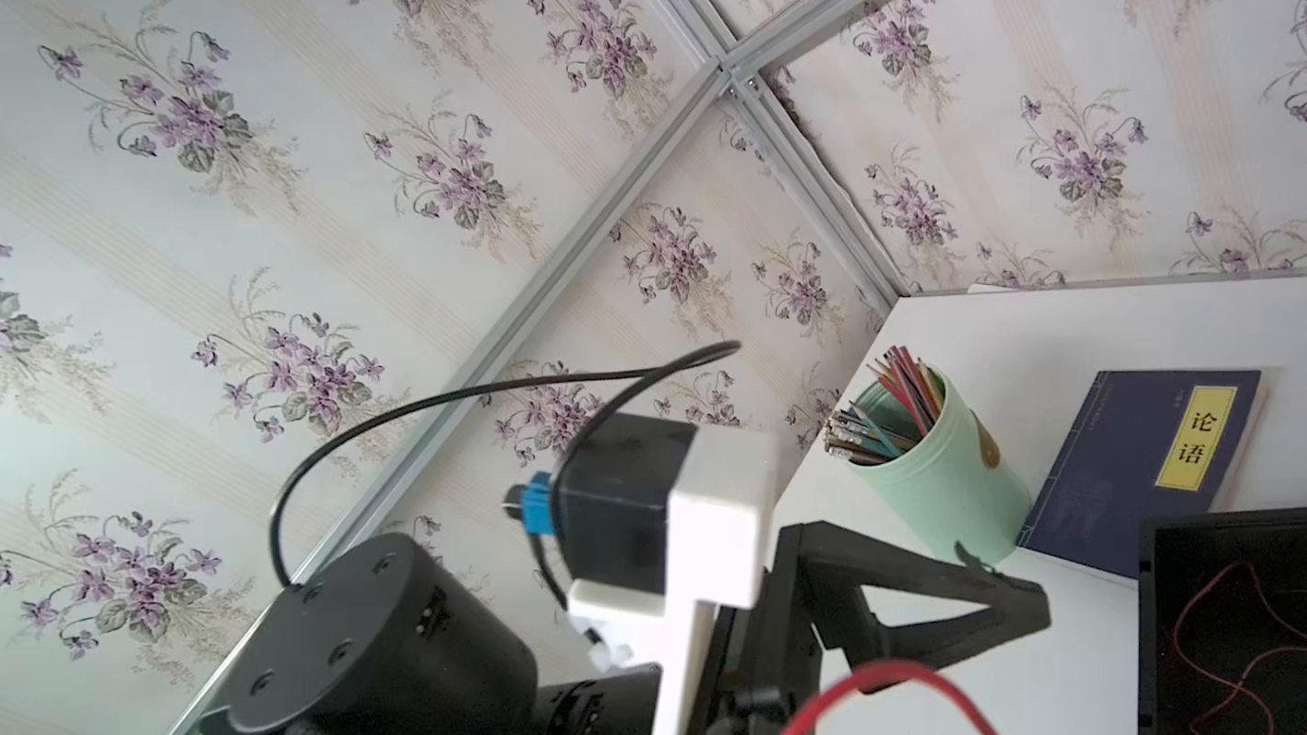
Which is closer: the black bin, the yellow label? Return JSON. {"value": "black bin"}
I'm about to grab the book. How wide is it? (in mm) Return JSON. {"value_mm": 124}
Give the true size of the book along its longest axis. (in mm) Return JSON. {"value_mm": 184}
What distance is the book from the camera at? (in mm) Return JSON. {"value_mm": 522}
Give me the range from the camera to the mint cup. (in mm) Return JSON. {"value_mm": 507}
